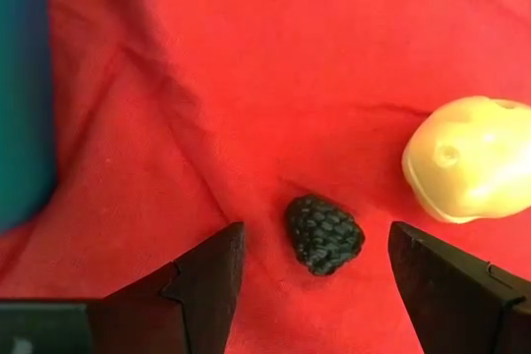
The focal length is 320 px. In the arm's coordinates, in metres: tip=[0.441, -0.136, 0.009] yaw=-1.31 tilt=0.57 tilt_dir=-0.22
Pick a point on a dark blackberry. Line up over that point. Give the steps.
Dark blackberry: at (324, 233)
Going straight down, the gripper lands at: (305, 236)
Error right in the picture ≈ 0.007 m
Error up in the picture ≈ 0.000 m
Picture right, in the arm's axes = (cos(yaw), sin(yaw)) = (cos(-1.31), sin(-1.31)) = (0.258, -0.966)
Picture up, in the arm's axes = (-sin(yaw), cos(yaw)) = (0.966, 0.258)
Move = error right · picture right + error up · picture up = 0.007 · (0.258, -0.966) + 0.000 · (0.966, 0.258) = (0.002, -0.007) m
Goal = tip + move = (0.441, -0.136) + (0.002, -0.007) = (0.443, -0.143) m
Distance to move = √(0.002² + (-0.007)²) = 0.007 m
Lined up to begin with (within 0.02 m)? 0.007 < 0.02, so yes
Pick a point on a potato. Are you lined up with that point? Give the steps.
Potato: at (482, 158)
Going straight down, the gripper lands at: (305, 236)
Error right in the picture ≈ 0.051 m
Error up in the picture ≈ 0.025 m
Picture right, in the arm's axes = (cos(yaw), sin(yaw)) = (cos(-1.31), sin(-1.31)) = (0.258, -0.966)
Picture up, in the arm's axes = (-sin(yaw), cos(yaw)) = (0.966, 0.258)
Move = error right · picture right + error up · picture up = 0.051 · (0.258, -0.966) + 0.025 · (0.966, 0.258) = (0.037, -0.043) m
Goal = tip + move = (0.441, -0.136) + (0.037, -0.043) = (0.478, -0.179) m
Distance to move = √(0.037² + (-0.043)²) = 0.057 m
Lined up (within 0.02 m)? 0.057 ≥ 0.02, so no
